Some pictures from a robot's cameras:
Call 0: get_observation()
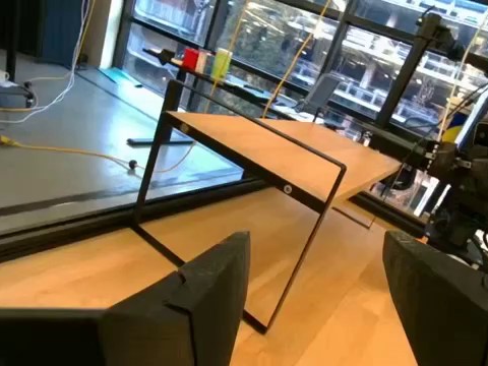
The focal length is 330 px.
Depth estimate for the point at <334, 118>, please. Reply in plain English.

The point at <334, 118> appears at a camera distance of 137 in.

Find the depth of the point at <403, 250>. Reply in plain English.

Along the camera's viewing axis, the point at <403, 250> is 3 in out.

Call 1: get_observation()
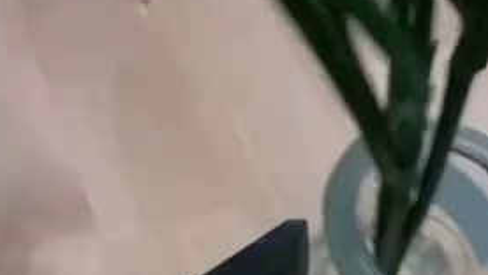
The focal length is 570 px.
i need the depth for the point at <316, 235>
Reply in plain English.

From where the picture was taken, the point at <316, 235> is about 8 in away.

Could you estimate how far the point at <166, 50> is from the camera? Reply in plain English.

Relative to the camera, the point at <166, 50> sits at a depth of 10 in.

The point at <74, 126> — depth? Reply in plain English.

Measured from the camera, the point at <74, 126> is 9 in away.

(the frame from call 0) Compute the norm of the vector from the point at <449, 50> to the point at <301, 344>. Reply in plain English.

A string stretched from the point at <449, 50> to the point at <301, 344> would measure 47 in.

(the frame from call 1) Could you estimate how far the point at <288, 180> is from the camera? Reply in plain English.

The estimated depth of the point at <288, 180> from the camera is 8 in.

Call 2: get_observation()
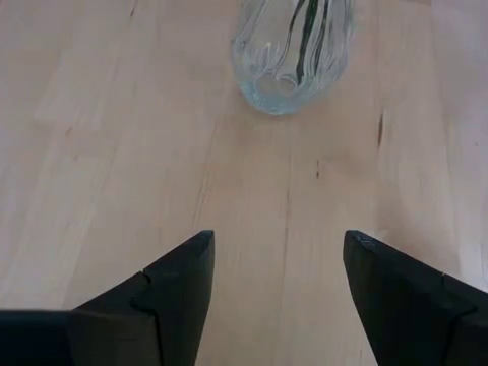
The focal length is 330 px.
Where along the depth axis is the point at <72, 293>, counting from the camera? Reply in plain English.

From the lens, the point at <72, 293> is about 6 in away.

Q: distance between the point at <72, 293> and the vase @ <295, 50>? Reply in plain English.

The point at <72, 293> and the vase @ <295, 50> sit about 6 in from each other.

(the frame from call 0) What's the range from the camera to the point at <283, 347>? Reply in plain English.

The camera sees the point at <283, 347> at a depth of 12 in.

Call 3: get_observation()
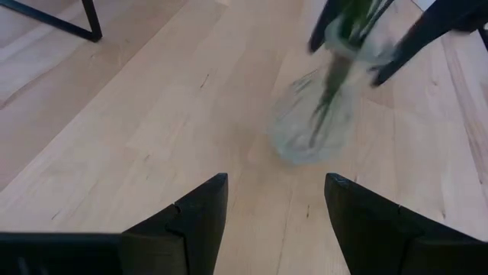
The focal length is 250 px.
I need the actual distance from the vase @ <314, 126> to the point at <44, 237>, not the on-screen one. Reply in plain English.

Measured in 3D, the distance from the vase @ <314, 126> to the point at <44, 237> is 7 in.

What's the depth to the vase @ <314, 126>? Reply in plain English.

The vase @ <314, 126> appears at a camera distance of 7 in.

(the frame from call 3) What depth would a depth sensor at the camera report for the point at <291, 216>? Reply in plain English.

The point at <291, 216> is at a depth of 8 in.

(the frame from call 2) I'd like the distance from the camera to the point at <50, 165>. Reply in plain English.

The camera depth at the point at <50, 165> is 6 in.

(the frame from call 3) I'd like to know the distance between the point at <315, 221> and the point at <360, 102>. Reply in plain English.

Measured point to point, the point at <315, 221> and the point at <360, 102> are 6 in apart.

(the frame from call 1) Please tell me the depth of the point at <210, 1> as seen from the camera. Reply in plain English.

Looking through the camera, the point at <210, 1> is about 10 in away.

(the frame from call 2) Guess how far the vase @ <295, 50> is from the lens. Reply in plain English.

The vase @ <295, 50> is at a depth of 6 in.

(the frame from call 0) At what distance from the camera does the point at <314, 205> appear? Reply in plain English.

The camera is separated from the point at <314, 205> by 11 in.

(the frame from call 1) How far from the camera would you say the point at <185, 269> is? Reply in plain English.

The camera's distance to the point at <185, 269> comes out to 8 in.

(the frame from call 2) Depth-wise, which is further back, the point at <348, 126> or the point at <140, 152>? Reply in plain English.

Seen from the camera, of the point at <348, 126> and the point at <140, 152> the further one is the point at <348, 126>.

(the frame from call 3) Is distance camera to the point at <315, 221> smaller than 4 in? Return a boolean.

False

